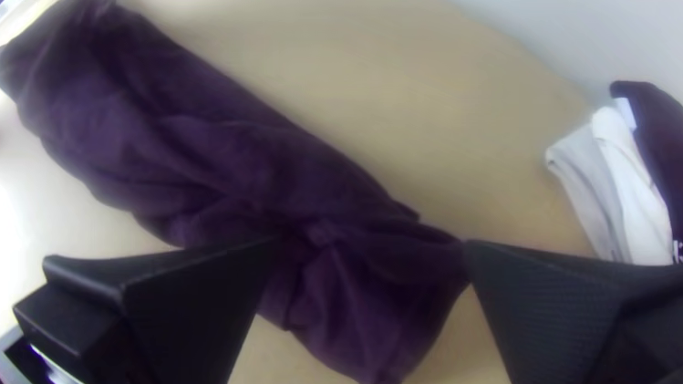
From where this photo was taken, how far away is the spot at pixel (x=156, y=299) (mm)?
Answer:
53 millimeters
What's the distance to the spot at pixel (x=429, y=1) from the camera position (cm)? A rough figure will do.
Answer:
35 centimeters
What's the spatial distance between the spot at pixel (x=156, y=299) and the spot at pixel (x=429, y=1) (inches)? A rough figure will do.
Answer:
17 inches
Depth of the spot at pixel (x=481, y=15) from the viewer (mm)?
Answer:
502 millimeters
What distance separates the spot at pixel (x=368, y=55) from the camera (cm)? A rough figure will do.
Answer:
29 centimeters
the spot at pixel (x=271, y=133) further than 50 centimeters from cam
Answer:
no
